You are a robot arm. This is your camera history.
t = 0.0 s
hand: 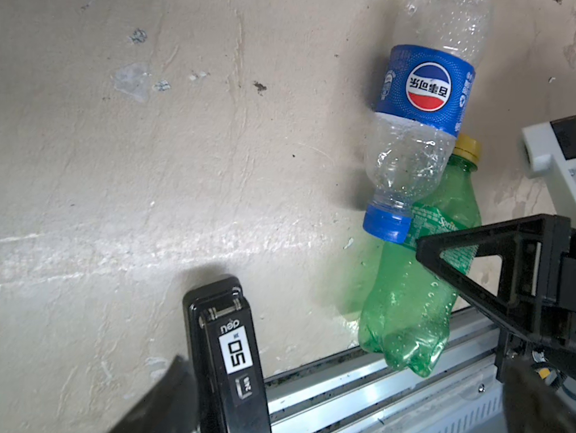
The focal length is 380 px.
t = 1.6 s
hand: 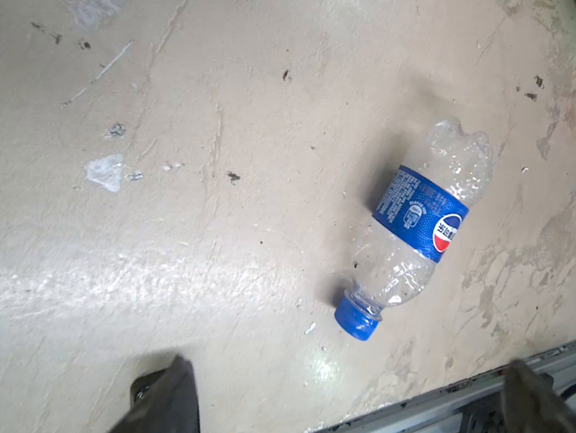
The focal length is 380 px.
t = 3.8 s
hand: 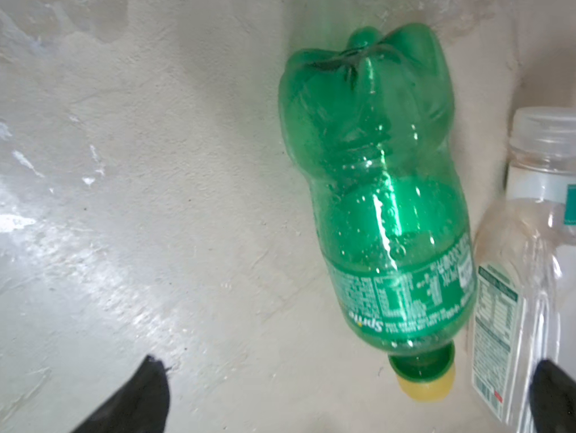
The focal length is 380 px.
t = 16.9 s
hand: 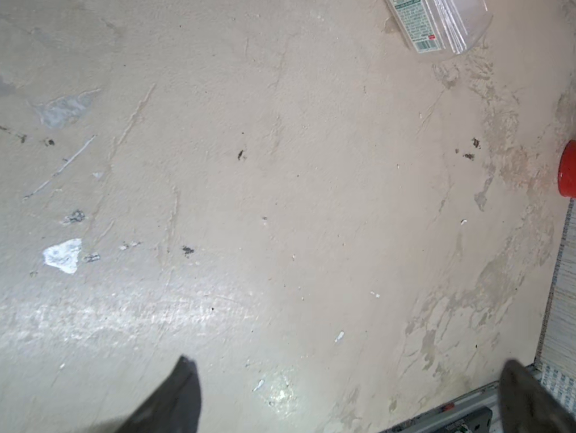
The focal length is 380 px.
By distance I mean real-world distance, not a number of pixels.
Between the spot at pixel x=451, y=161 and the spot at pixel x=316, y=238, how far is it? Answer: approximately 18.5 centimetres
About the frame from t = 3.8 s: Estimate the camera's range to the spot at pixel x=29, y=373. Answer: approximately 18.5 centimetres
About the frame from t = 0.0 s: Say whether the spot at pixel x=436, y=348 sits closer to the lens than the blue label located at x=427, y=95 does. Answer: no
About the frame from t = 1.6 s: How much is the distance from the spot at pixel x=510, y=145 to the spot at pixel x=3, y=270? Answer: approximately 39.1 centimetres
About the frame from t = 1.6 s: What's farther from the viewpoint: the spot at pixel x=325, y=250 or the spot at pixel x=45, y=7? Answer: the spot at pixel x=325, y=250
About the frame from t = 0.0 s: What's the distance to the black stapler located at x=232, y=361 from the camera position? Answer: approximately 21.3 centimetres
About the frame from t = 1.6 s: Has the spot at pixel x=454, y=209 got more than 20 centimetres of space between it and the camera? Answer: yes
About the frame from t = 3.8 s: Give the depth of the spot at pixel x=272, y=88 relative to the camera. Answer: approximately 15.3 centimetres
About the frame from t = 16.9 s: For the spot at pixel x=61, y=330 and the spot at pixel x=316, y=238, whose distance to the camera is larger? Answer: the spot at pixel x=316, y=238
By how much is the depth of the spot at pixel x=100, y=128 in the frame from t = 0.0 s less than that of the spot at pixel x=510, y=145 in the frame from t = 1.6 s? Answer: 16.0 centimetres
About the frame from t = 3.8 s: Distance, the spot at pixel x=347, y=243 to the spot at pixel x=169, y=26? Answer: approximately 9.6 centimetres
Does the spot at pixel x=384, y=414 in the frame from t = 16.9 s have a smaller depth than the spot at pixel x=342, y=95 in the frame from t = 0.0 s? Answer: no
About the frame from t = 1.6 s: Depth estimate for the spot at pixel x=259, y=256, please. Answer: approximately 25.4 centimetres
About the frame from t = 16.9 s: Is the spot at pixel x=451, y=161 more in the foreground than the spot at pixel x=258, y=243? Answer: no
